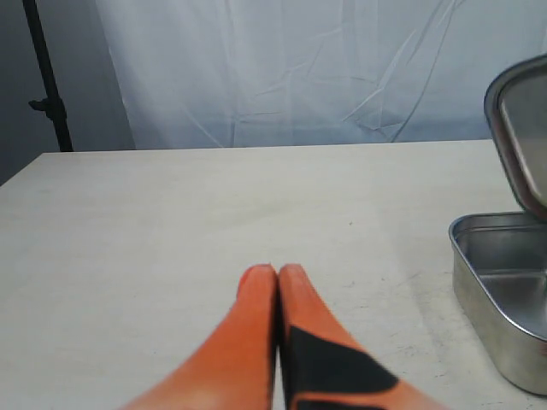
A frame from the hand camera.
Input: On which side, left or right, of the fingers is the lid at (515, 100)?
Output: right
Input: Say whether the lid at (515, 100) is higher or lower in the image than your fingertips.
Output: Higher.
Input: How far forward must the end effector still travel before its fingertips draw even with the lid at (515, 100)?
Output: 9.4 centimetres.
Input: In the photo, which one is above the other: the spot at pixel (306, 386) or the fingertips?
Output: The fingertips.
